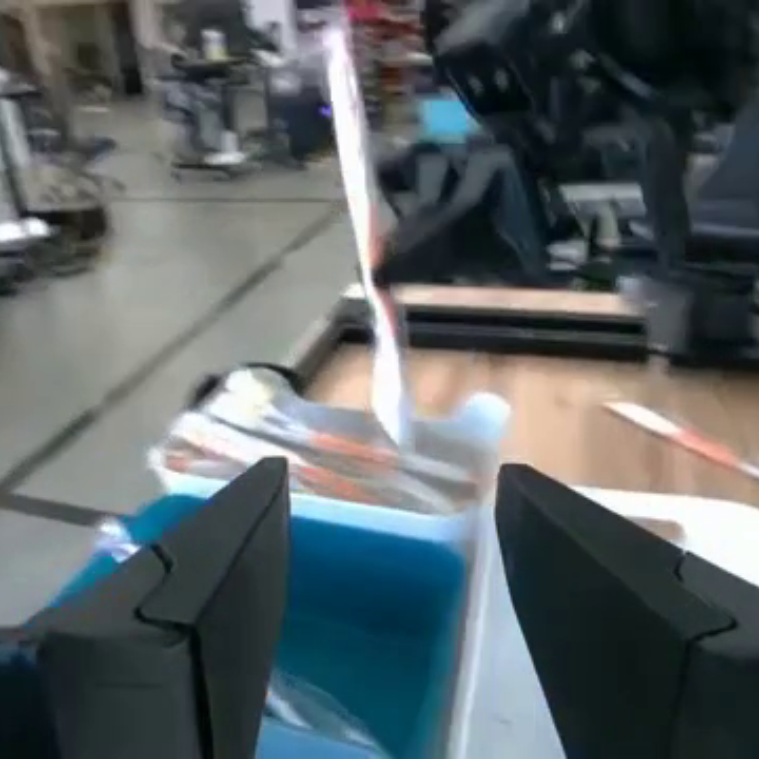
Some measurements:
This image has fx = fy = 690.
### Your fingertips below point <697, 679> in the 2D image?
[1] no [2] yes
[1]

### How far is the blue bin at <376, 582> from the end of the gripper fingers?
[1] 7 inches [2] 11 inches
[2]

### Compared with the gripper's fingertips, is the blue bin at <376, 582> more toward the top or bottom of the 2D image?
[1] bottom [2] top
[1]

